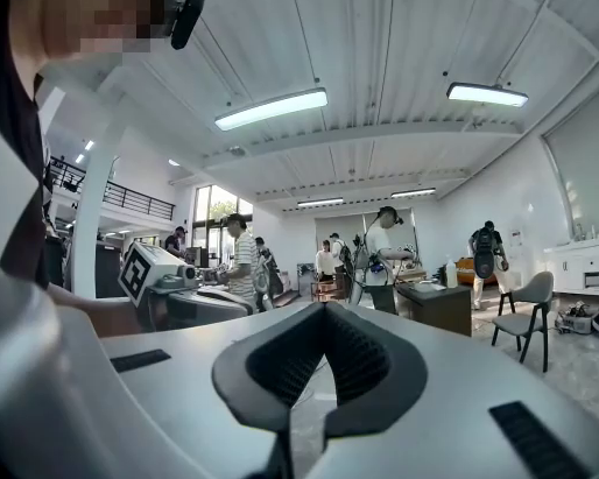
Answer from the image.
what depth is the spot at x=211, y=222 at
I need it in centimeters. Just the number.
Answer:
648
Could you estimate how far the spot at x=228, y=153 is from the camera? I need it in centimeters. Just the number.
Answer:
268
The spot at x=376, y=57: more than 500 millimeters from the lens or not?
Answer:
Yes
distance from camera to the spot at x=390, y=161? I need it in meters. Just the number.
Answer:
3.10
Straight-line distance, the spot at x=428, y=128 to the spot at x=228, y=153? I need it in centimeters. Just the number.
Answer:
317
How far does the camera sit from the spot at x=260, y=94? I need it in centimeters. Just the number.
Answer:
163
